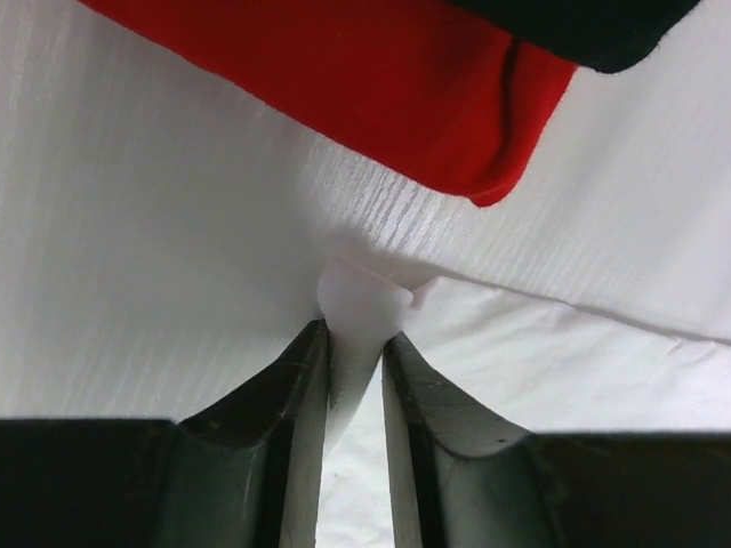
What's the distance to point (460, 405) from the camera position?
0.083 meters
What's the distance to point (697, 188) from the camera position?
0.165 meters
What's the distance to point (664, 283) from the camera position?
0.182 meters
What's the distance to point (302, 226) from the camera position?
0.135 meters
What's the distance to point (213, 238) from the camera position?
0.130 meters
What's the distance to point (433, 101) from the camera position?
0.103 meters
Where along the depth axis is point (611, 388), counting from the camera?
0.201 meters
